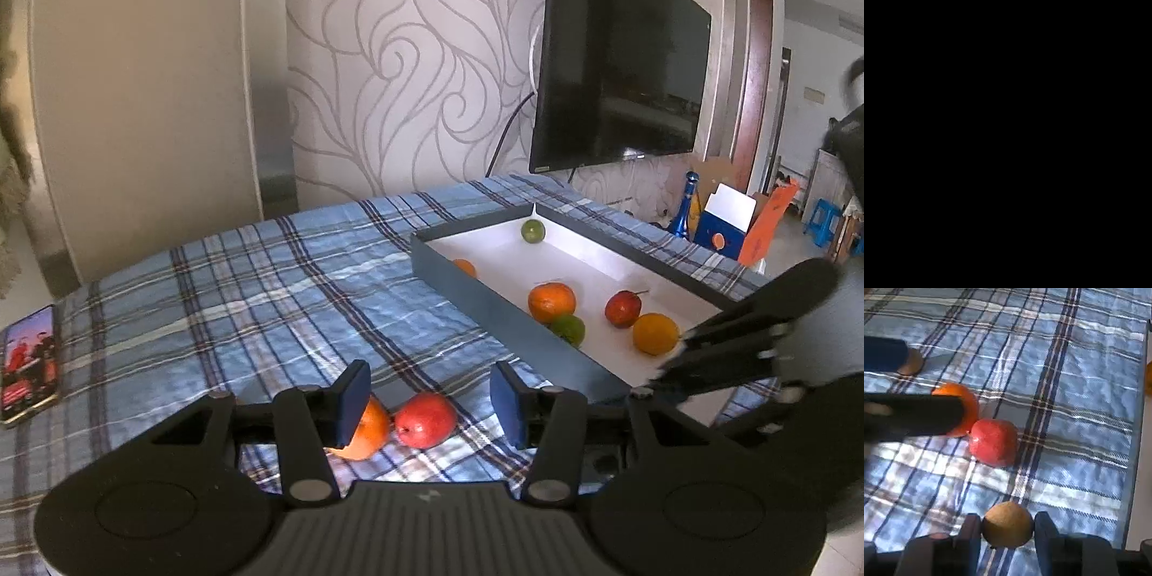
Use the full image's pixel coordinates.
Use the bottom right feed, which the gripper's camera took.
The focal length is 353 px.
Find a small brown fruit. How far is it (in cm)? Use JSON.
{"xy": [1008, 530], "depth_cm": 13.1}
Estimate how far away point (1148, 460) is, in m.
0.239
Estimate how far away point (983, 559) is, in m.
0.192
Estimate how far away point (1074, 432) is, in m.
0.261
